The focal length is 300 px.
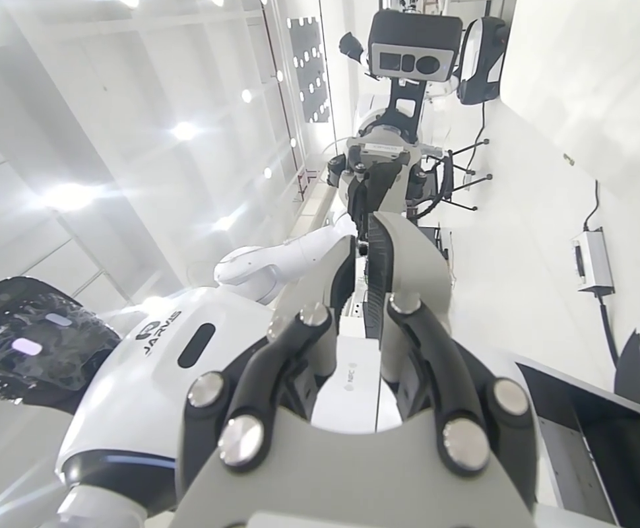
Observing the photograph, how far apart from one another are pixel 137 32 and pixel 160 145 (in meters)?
1.36

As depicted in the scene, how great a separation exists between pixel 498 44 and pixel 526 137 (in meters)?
0.78

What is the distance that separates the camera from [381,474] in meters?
0.07

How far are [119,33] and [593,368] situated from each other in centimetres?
537.2

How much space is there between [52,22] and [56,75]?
0.49 meters

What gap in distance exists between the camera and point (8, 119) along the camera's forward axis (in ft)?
10.00

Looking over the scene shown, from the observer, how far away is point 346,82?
644.3cm

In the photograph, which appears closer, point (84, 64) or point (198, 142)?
point (84, 64)

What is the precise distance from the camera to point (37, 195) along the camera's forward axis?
10.733 ft

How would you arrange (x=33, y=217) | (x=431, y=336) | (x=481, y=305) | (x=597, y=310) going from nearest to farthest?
(x=431, y=336) → (x=597, y=310) → (x=481, y=305) → (x=33, y=217)

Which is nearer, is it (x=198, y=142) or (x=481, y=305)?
(x=481, y=305)

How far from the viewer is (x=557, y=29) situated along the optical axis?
1.281 feet

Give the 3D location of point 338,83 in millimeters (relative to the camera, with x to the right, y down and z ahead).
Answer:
(465, -4296, 6513)

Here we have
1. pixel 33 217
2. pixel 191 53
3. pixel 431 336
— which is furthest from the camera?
pixel 191 53

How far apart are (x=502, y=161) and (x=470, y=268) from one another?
130.2 cm

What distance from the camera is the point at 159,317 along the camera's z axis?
1.642 feet

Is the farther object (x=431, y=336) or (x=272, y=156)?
(x=272, y=156)

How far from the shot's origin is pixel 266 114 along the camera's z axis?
20.949ft

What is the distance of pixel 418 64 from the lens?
0.24 metres

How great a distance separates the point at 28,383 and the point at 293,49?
25.308 ft

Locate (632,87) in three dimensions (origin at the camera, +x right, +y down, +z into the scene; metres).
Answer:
(0.351, -0.198, 0.269)

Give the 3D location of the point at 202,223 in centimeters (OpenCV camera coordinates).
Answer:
(-196.0, -73.9, 528.7)

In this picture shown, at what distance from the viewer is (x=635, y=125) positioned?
0.27 m
